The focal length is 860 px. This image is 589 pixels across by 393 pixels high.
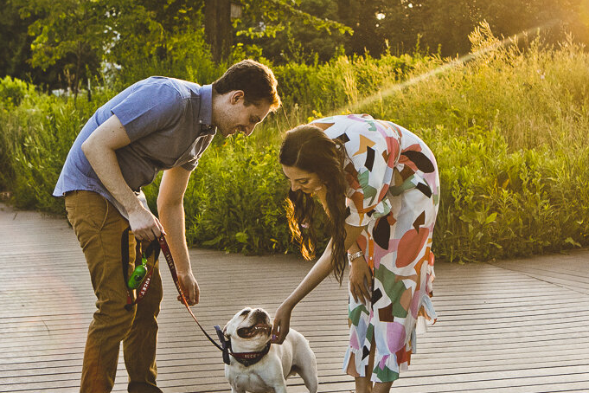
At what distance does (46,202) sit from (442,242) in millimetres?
5794

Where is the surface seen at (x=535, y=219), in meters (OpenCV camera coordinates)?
(2.30, 0.22, 8.22)

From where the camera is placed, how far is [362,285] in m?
3.66

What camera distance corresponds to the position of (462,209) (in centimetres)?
800

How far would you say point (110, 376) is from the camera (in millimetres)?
3407

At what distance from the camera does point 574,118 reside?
1157 cm

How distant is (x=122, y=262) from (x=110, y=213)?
20 cm

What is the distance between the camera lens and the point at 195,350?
5135 millimetres

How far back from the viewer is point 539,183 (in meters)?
8.43

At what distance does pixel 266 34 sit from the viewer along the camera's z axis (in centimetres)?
2041

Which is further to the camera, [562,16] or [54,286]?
[562,16]

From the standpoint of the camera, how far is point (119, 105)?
3225mm

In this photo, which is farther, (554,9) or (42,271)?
(554,9)

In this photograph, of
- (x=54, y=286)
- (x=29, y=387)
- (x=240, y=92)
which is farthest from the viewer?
(x=54, y=286)

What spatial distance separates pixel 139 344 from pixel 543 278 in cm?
433

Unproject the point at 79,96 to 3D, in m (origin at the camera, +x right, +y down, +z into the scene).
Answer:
(-3.74, -1.73, 14.87)

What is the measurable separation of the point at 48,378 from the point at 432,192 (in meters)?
2.32

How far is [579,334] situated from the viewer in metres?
5.36

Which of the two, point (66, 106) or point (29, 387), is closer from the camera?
point (29, 387)

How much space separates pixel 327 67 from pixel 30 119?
6.44 meters

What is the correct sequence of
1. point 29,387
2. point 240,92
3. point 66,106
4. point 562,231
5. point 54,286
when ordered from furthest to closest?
1. point 66,106
2. point 562,231
3. point 54,286
4. point 29,387
5. point 240,92

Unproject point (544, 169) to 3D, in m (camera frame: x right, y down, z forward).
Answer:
(2.51, -0.27, 8.69)

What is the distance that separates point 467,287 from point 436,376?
229cm
